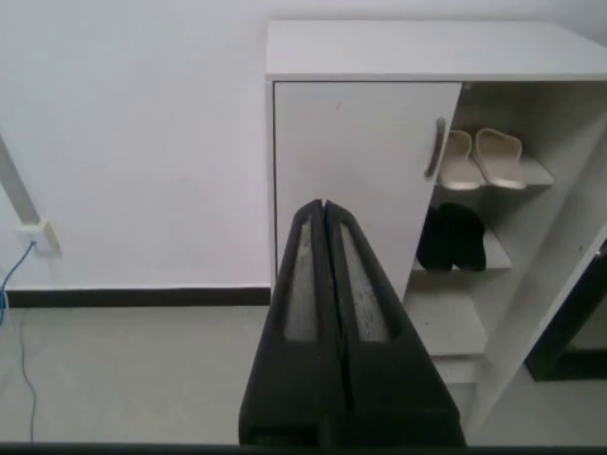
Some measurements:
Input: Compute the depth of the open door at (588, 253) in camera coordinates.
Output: about 26.5 inches
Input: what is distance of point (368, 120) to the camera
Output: about 22.3 inches
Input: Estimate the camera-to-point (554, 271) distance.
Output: about 29.9 inches
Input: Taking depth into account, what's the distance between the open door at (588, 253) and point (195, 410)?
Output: about 34.5 inches
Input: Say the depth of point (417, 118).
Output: about 22.5 inches
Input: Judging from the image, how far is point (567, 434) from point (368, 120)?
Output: about 36.7 inches
